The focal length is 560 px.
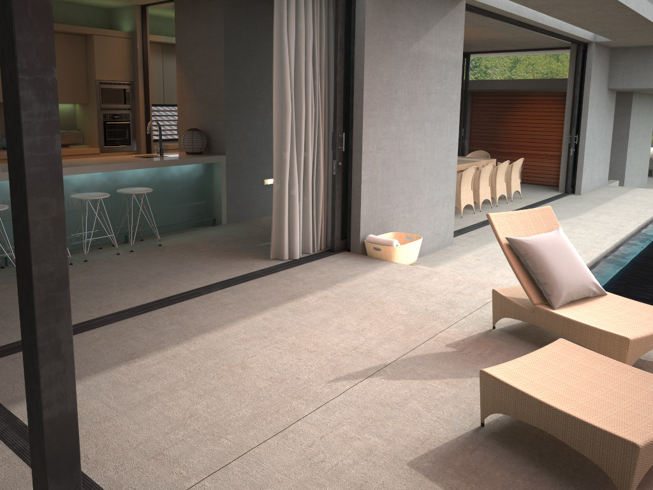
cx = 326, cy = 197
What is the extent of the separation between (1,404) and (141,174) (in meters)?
3.87

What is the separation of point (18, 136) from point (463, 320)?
3.34 meters

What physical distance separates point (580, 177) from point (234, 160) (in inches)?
331

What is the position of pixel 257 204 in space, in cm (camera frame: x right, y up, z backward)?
(-96, -9, -778)

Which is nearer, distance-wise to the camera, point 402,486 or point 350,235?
point 402,486

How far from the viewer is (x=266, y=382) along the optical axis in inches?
127

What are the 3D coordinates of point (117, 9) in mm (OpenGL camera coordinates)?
(-3136, 2810, -8437)

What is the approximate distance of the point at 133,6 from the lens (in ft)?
26.8

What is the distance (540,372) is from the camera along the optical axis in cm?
282

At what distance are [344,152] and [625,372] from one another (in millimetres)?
3704

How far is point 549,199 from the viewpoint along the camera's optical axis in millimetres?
11559

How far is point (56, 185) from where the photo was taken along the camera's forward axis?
1.86 meters

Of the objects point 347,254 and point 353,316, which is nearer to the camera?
point 353,316

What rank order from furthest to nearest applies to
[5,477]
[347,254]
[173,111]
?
1. [173,111]
2. [347,254]
3. [5,477]

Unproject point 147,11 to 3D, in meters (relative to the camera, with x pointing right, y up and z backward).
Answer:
(-2.63, 2.74, -8.27)

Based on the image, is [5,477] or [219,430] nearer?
[5,477]

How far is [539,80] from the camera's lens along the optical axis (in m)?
14.1

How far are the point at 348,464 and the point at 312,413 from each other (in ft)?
1.47

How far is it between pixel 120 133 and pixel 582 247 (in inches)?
267

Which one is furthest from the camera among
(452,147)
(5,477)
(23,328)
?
(452,147)

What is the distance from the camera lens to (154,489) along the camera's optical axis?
7.63ft

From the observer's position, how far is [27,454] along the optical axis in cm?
251

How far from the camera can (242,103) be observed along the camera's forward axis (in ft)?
24.2
